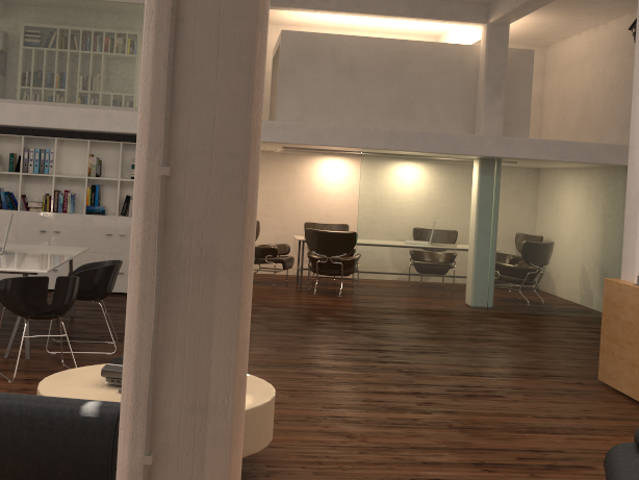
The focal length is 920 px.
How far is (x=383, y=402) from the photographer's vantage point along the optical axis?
29.1 feet

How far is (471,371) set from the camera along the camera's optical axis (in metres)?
10.6

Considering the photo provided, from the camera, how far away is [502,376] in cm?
1043

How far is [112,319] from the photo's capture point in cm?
1274

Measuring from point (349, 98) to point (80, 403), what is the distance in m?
13.1

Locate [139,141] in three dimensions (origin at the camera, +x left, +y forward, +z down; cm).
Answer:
(60, 306, -33)

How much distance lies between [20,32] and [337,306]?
23.0ft

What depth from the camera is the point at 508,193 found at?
15730 millimetres

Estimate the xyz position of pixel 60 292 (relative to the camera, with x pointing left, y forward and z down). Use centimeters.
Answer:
(248, 891, 49)

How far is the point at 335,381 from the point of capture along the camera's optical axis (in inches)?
380

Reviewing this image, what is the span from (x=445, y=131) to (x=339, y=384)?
26.7 ft

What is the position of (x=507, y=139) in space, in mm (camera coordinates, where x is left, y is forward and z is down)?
(-3125, 15249, -1680)

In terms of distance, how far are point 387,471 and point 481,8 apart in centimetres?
1106

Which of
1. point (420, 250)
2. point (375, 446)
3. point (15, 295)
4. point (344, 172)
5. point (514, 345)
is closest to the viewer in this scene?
point (375, 446)

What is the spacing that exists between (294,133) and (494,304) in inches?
178

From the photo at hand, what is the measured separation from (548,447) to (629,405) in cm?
210

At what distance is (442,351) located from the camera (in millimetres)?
11783

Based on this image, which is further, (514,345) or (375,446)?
(514,345)

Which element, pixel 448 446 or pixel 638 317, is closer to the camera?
pixel 448 446

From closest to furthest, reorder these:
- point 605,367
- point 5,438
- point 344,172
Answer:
point 5,438, point 605,367, point 344,172

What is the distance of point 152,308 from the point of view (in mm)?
3076

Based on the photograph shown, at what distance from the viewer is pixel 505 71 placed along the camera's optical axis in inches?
633

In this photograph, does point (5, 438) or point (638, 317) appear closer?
point (5, 438)
